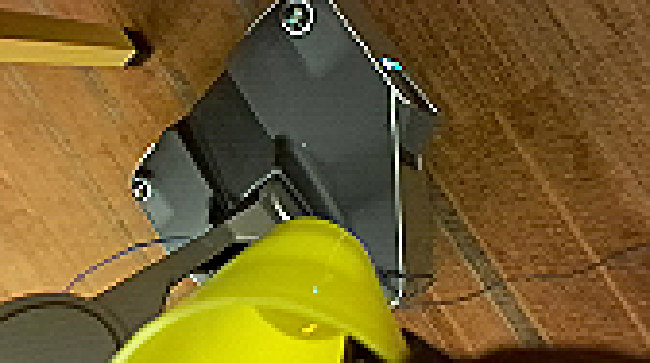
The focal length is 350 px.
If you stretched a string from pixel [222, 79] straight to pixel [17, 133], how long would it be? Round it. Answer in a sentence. The distance of pixel [222, 79] from pixel [17, 133] is about 125 centimeters.
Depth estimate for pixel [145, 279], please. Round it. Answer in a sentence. The depth at pixel [145, 279] is 38 centimeters.
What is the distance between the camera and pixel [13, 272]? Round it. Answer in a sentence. In camera coordinates, pixel [13, 272] has a depth of 176 centimeters.
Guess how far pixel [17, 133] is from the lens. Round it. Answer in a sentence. The camera sees pixel [17, 133] at a depth of 141 centimeters.
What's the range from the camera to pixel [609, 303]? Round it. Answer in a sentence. The depth at pixel [609, 303] is 77 centimeters.
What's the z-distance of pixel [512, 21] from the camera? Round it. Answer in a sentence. From where the picture was taken, pixel [512, 21] is about 69 centimeters away.
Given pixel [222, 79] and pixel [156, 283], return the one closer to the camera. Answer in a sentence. Of pixel [222, 79] and pixel [156, 283], the lower depth value goes to pixel [156, 283].
